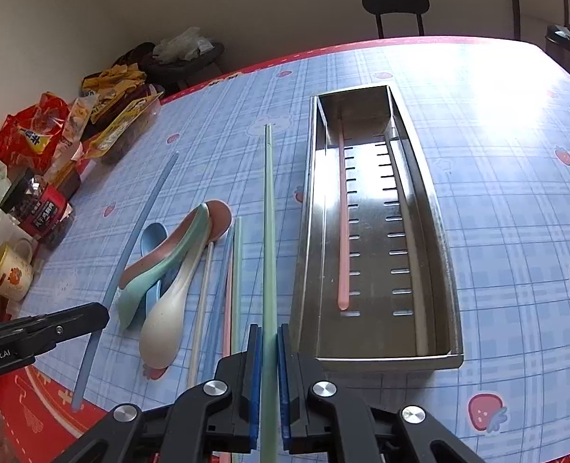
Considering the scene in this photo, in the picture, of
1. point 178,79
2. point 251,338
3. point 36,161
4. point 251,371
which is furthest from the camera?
point 178,79

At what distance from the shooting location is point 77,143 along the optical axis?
64.0 cm

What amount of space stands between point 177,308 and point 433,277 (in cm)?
20.0

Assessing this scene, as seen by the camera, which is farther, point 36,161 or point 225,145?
point 36,161

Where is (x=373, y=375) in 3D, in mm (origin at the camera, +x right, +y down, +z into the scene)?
(58, 90, 163)

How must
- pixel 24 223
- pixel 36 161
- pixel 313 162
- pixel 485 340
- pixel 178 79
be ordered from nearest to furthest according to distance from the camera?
pixel 485 340
pixel 313 162
pixel 24 223
pixel 36 161
pixel 178 79

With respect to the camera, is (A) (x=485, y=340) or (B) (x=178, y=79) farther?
(B) (x=178, y=79)

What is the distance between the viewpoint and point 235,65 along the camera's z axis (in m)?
1.18

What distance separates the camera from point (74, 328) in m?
0.14

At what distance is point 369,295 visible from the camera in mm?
196

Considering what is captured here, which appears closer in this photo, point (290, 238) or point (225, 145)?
point (290, 238)

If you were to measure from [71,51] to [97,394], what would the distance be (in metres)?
1.26

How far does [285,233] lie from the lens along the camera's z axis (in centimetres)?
25.5

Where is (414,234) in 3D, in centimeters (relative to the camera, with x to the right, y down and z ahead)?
(10.0, 0.0, 21.0)

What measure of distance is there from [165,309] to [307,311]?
0.405 ft

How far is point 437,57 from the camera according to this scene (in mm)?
372

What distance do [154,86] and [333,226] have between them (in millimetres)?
991

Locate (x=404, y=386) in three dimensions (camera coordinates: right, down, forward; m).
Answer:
(0.077, 0.094, 0.153)

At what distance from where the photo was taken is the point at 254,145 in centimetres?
35.4

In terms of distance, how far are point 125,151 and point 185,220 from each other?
357 millimetres

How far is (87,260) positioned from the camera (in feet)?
1.13

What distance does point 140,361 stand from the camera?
223mm

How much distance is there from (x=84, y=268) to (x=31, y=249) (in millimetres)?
204
